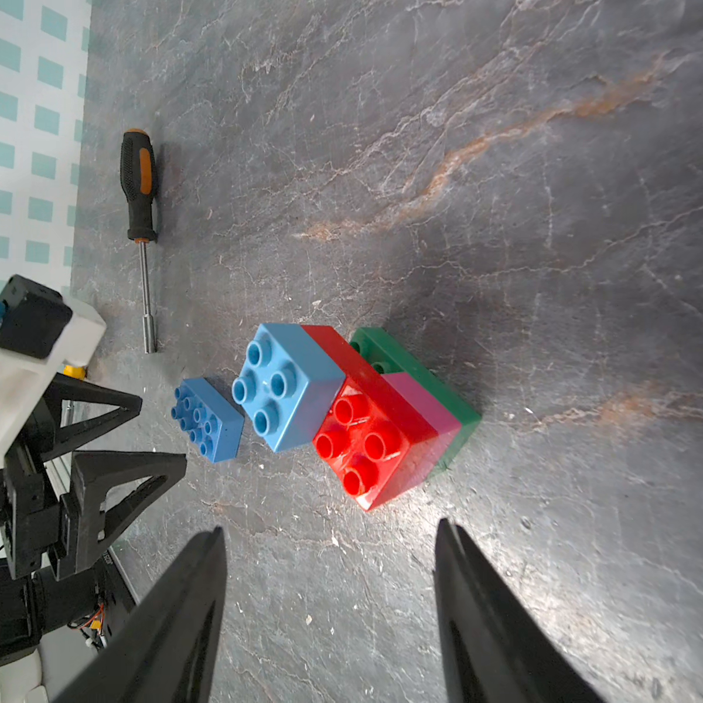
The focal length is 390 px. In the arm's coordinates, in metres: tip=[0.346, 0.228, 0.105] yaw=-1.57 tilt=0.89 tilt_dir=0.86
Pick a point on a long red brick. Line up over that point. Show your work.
Long red brick: pixel (368, 440)
Spot straight below the gripper: (492, 486)
Error right in the image ≈ -0.017 m
Error up in the image ≈ 0.022 m
Image right, in the arm's axes = (cos(yaw), sin(yaw)) = (cos(-1.57), sin(-1.57)) = (0.001, -1.000)
Image up, in the arm's axes = (-sin(yaw), cos(yaw)) = (1.000, 0.001)
Move = error right * image right + error up * image up = -0.017 * (0.001, -1.000) + 0.022 * (1.000, 0.001) = (0.022, 0.017) m
Target = tip + move = (0.346, 0.228) + (0.022, 0.017) = (0.368, 0.245) m
Distance to move = sqrt(0.022^2 + 0.017^2) = 0.028 m
Lined up before moving (within 0.02 m)? 0.028 >= 0.02, so no
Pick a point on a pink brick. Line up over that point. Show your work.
Pink brick: pixel (432, 408)
Spot straight below the gripper: (492, 486)
Error right in the image ≈ -0.011 m
Error up in the image ≈ 0.030 m
Image right, in the arm's axes = (cos(yaw), sin(yaw)) = (cos(-1.57), sin(-1.57)) = (0.001, -1.000)
Image up, in the arm's axes = (-sin(yaw), cos(yaw)) = (1.000, 0.001)
Move = error right * image right + error up * image up = -0.011 * (0.001, -1.000) + 0.030 * (1.000, 0.001) = (0.030, 0.011) m
Target = tip + move = (0.346, 0.228) + (0.030, 0.011) = (0.376, 0.239) m
Distance to move = sqrt(0.030^2 + 0.011^2) = 0.032 m
Lined up before moving (within 0.02 m)? 0.032 >= 0.02, so no
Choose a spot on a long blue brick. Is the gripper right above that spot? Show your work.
Long blue brick: pixel (207, 420)
Spot straight below the gripper: (492, 486)
Error right in the image ≈ -0.183 m
Error up in the image ≈ 0.011 m
Image right, in the arm's axes = (cos(yaw), sin(yaw)) = (cos(-1.57), sin(-1.57)) = (0.001, -1.000)
Image up, in the arm's axes = (-sin(yaw), cos(yaw)) = (1.000, 0.001)
Move = error right * image right + error up * image up = -0.183 * (0.001, -1.000) + 0.011 * (1.000, 0.001) = (0.011, 0.183) m
Target = tip + move = (0.346, 0.228) + (0.011, 0.183) = (0.357, 0.411) m
Distance to move = sqrt(0.011^2 + 0.183^2) = 0.183 m
Lined up (within 0.02 m)? 0.183 >= 0.02, so no
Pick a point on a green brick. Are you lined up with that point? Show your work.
Green brick: pixel (413, 368)
Spot straight below the gripper: (492, 486)
Error right in the image ≈ -0.029 m
Error up in the image ≈ 0.045 m
Image right, in the arm's axes = (cos(yaw), sin(yaw)) = (cos(-1.57), sin(-1.57)) = (0.001, -1.000)
Image up, in the arm's axes = (-sin(yaw), cos(yaw)) = (1.000, 0.001)
Move = error right * image right + error up * image up = -0.029 * (0.001, -1.000) + 0.045 * (1.000, 0.001) = (0.045, 0.029) m
Target = tip + move = (0.346, 0.228) + (0.045, 0.029) = (0.391, 0.257) m
Distance to move = sqrt(0.045^2 + 0.029^2) = 0.054 m
Lined up (within 0.02 m)? 0.054 >= 0.02, so no
